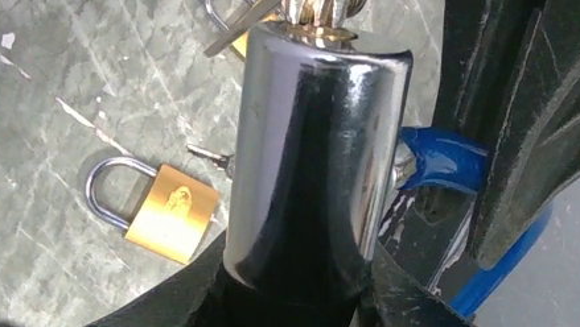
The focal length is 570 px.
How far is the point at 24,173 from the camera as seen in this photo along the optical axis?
314 millimetres

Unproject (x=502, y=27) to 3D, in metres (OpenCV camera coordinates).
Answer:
(0.048, -0.031, 0.124)

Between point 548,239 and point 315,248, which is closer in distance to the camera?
point 315,248

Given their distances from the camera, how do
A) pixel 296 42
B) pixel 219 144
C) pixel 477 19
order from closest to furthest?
1. pixel 296 42
2. pixel 477 19
3. pixel 219 144

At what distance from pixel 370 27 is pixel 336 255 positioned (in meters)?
0.337

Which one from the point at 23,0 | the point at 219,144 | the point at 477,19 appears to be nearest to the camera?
the point at 477,19

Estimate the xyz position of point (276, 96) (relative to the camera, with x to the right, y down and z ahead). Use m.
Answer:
(-0.002, -0.010, 0.087)

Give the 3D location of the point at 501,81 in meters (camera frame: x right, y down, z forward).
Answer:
(0.050, -0.020, 0.132)

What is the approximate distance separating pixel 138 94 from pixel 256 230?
0.261 metres

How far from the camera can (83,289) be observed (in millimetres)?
326

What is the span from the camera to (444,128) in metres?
0.139

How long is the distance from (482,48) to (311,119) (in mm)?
60

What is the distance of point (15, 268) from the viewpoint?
312 mm

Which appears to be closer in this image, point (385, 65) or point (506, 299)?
point (385, 65)

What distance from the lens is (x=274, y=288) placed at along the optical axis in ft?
0.333

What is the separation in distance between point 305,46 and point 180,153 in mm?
276

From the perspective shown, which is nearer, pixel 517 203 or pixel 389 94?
pixel 389 94

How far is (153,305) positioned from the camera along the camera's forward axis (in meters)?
0.091

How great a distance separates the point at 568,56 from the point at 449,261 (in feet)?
1.136

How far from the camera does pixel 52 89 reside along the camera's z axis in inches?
12.63

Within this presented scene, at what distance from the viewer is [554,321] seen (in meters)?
0.492

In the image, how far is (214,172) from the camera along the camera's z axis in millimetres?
361

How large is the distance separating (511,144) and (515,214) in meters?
0.023
